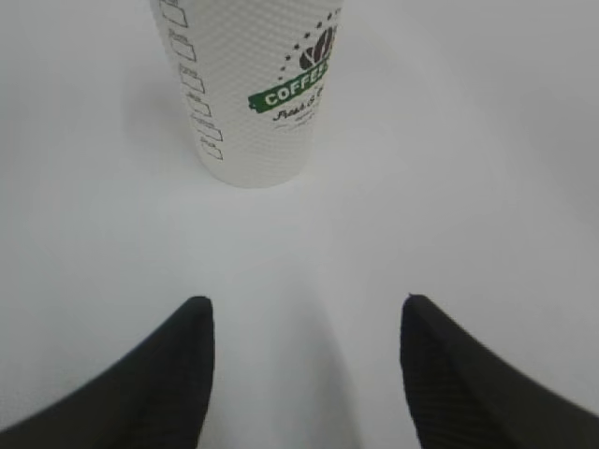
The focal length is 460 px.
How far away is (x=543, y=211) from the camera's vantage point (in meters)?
0.226

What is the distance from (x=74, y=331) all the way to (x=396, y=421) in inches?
4.82

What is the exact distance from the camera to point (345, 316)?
185mm

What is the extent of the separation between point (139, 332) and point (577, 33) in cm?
35.7

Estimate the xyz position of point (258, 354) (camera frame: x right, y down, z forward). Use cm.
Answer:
(-1.5, 5.5, 17.4)

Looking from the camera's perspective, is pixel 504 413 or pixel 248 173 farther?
pixel 248 173

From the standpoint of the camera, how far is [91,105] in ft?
0.849

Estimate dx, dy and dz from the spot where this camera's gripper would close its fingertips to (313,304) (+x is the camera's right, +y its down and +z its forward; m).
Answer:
(0.003, 0.007, 0.068)

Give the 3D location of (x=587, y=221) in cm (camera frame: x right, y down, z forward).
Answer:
(13.8, 0.6, 22.3)

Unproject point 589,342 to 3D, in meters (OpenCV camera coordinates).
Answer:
(0.113, 0.052, 0.181)

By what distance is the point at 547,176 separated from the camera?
0.242 meters

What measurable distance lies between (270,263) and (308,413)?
0.064m

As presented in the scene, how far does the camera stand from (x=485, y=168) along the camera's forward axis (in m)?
0.244

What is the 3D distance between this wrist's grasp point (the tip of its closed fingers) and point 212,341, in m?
0.025

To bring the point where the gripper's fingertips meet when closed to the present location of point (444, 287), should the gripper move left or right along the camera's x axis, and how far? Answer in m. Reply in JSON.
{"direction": "right", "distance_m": 0.059}

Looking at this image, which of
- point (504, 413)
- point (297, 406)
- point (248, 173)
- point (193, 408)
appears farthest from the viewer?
point (248, 173)

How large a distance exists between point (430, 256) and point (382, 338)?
0.154 ft

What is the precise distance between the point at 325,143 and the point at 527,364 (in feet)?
0.461

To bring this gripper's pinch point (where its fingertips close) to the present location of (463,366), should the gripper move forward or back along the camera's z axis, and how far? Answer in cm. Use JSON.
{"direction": "back", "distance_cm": 3.7}

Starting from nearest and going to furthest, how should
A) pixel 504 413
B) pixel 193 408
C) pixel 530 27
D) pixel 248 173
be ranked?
pixel 504 413 → pixel 193 408 → pixel 248 173 → pixel 530 27

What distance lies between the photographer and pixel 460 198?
0.753ft

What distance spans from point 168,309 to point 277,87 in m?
0.097

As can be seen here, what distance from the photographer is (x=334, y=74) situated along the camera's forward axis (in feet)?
0.957

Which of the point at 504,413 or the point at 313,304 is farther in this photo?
the point at 313,304

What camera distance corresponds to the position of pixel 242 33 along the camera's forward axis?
5.89 inches

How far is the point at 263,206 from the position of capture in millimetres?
220

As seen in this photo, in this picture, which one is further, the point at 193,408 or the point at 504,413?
the point at 193,408
